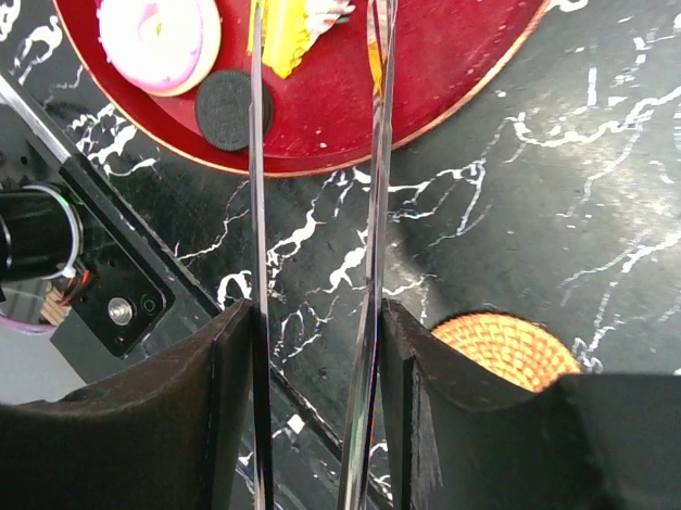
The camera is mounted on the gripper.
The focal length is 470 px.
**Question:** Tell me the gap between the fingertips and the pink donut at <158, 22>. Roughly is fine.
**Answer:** Approximately 20 cm.

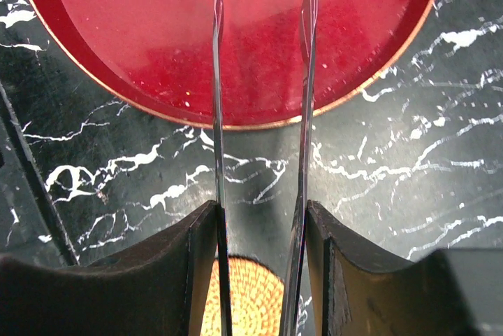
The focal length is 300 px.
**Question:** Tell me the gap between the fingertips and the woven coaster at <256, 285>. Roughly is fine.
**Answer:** Approximately 11 cm.

